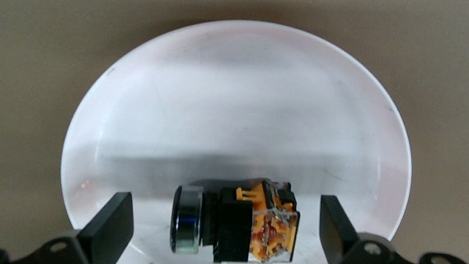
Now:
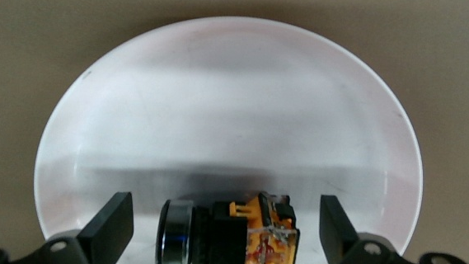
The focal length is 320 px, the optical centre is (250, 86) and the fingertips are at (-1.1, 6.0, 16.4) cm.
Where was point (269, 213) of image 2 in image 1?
[272, 197]
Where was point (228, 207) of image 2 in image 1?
[235, 192]
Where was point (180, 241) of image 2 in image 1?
[192, 222]
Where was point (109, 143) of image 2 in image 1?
[127, 134]
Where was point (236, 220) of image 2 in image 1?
[242, 204]
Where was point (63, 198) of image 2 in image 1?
[84, 183]
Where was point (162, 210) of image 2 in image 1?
[175, 195]
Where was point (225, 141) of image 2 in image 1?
[232, 132]
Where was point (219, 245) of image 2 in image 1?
[227, 226]
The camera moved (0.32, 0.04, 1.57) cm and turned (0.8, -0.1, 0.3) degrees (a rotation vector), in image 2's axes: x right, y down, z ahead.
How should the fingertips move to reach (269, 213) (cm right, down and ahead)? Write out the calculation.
Match in image 1: (272, 197)
Lens distortion: small
With the camera's turn undone = (272, 197) rotated by (-0.8, 0.1, -0.3) degrees = (273, 202)
Shift in y = 202 - 213 = -11 px
Pixels from centre = 202 - 86 = 116 px
Depth = (focal length * move down - pixels from centre * move ahead) / shift = (320 * 0.04 - 116 * 1.57) / (-11) = (12.8 - 182.12) / (-11) = -169.32 / (-11) = 15.4 cm
Right of the camera = (x - centre x) * depth / focal length = (269 - 250) * 15.4 / 320 = 0.9 cm
Down from the camera = (y - centre y) * depth / focal length = (213 - 86) * 15.4 / 320 = 6.1 cm
From the fingertips = (right, down, depth) - fingertips = (0.9, 6.1, 15.4) - (-1.1, 6.0, 16.4) = (2.0, 0.1, -1.0) cm
Would the fingertips close on that exact spot? yes
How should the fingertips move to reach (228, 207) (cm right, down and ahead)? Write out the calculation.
Match in image 1: (235, 192)
Lens distortion: small
With the camera's turn undone = (235, 192) rotated by (-0.8, 0.1, -0.3) degrees = (236, 197)
Shift in y = 197 - 207 = -10 px
Pixels from centre = 197 - 86 = 111 px
Depth = (focal length * move down - pixels from centre * move ahead) / shift = (320 * 0.04 - 111 * 1.57) / (-10) = (12.8 - 174.27) / (-10) = -161.47 / (-10) = 16.1 cm
Right of the camera = (x - centre x) * depth / focal length = (228 - 250) * 16.1 / 320 = -1.1 cm
Down from the camera = (y - centre y) * depth / focal length = (207 - 86) * 16.1 / 320 = 6.1 cm
From the fingertips = (right, down, depth) - fingertips = (-1.1, 6.1, 16.1) - (-1.1, 6.0, 16.4) = (0.0, 0.1, -0.3) cm
Would the fingertips close on that exact spot? yes
